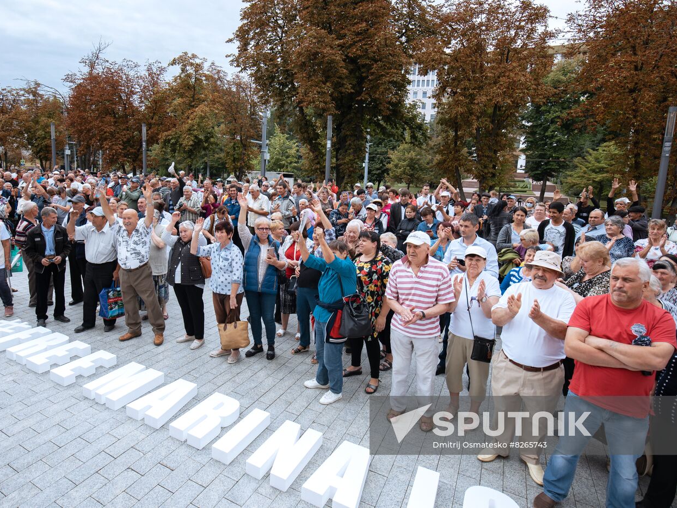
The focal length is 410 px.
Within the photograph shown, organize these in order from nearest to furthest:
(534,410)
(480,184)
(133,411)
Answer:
(534,410)
(133,411)
(480,184)

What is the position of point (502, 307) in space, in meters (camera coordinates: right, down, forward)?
(1.41, 0.46, 3.53)

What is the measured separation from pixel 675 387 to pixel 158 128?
33031mm

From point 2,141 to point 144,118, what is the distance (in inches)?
491

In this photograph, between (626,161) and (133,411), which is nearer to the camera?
(133,411)

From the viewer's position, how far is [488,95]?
17.2 metres

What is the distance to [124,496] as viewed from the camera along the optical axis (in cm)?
331

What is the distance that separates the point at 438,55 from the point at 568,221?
44.8 ft

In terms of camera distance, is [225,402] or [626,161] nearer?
[225,402]

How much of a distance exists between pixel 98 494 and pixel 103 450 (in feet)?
1.93

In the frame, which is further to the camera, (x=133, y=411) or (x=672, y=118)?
(x=672, y=118)

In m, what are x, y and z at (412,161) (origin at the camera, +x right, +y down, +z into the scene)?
(7.23, -9.00, 40.18)

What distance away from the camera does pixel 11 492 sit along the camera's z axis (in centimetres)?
332

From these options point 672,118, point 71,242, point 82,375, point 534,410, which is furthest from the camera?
point 672,118

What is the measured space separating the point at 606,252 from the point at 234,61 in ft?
75.8

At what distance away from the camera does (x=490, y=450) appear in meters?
3.86

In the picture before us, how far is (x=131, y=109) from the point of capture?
29639mm

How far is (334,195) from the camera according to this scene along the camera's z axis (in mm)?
13385

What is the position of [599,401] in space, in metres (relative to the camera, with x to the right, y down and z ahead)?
(1.84, 1.04, 2.90)

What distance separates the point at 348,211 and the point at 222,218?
391 centimetres

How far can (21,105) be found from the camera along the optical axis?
35850 mm

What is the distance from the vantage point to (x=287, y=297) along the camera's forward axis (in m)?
6.21

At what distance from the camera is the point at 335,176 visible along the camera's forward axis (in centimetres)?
2244
